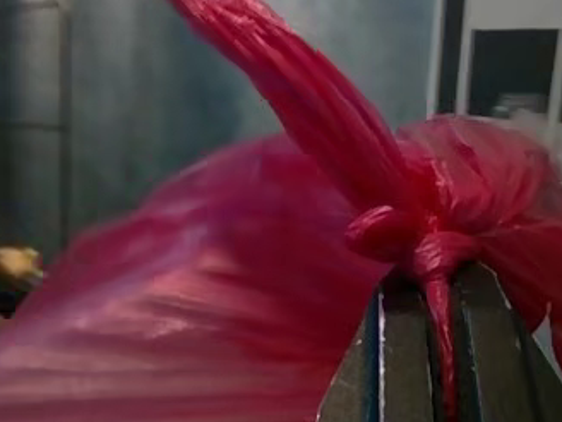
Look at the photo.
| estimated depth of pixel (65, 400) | 12.7 cm |
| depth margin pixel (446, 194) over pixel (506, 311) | 2.7 cm |
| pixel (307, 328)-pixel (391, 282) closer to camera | pixel (391, 282) |
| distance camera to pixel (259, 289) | 13.0 cm |
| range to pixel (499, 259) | 11.0 cm |
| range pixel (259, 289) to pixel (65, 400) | 3.8 cm |
